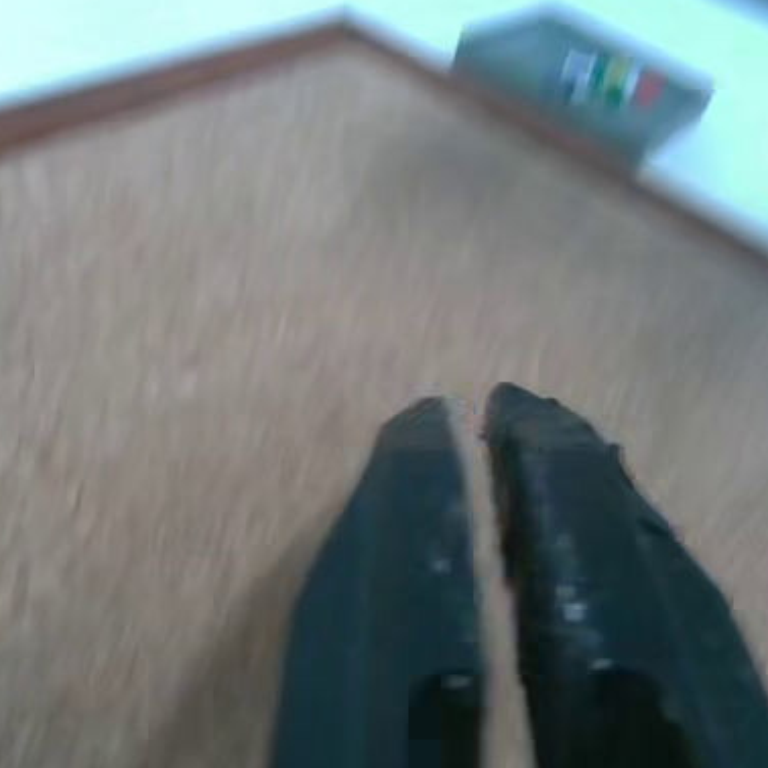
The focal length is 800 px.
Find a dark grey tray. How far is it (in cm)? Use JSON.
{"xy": [541, 59], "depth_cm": 33.7}
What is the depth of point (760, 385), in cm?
20.2
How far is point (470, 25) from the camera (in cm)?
36.7
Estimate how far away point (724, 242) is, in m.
0.25
